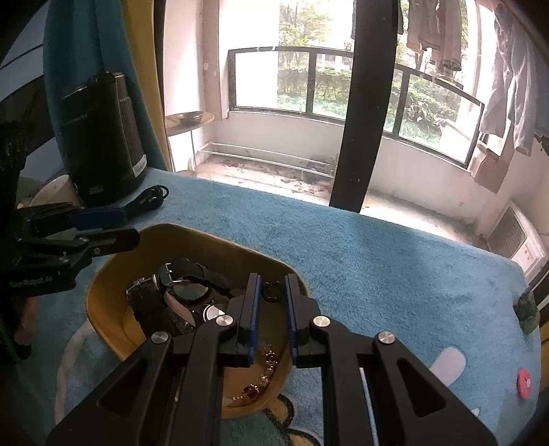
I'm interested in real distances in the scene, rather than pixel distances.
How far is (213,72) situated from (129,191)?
1.711 metres

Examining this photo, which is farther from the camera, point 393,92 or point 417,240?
point 393,92

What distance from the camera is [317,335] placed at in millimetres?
73

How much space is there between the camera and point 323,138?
1.530 meters

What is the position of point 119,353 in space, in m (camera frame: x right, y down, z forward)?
(-0.096, 0.079, 0.087)

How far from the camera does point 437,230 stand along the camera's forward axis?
130.4 centimetres

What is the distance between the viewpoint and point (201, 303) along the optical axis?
16.5 centimetres

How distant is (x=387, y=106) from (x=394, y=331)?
298 millimetres

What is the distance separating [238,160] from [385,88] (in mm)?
1814

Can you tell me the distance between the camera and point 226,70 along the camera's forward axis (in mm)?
1456

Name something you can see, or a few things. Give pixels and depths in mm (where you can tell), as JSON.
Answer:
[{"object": "green stone", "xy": [527, 308]}, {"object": "tan tray", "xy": [192, 236], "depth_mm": 168}, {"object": "gold bead bracelet", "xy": [268, 363]}, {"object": "pink disc", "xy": [524, 382]}, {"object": "small dark ring", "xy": [265, 293]}]

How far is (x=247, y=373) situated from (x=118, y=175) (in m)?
0.289

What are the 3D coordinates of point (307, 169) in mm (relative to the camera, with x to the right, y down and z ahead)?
(290, -479, 1683)

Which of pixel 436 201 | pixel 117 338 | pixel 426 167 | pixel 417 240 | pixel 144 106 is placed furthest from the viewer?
pixel 436 201

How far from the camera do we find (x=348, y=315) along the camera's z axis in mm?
163

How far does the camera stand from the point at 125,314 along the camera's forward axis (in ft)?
0.486

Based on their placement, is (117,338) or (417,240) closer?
(117,338)

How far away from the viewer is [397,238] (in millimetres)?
229
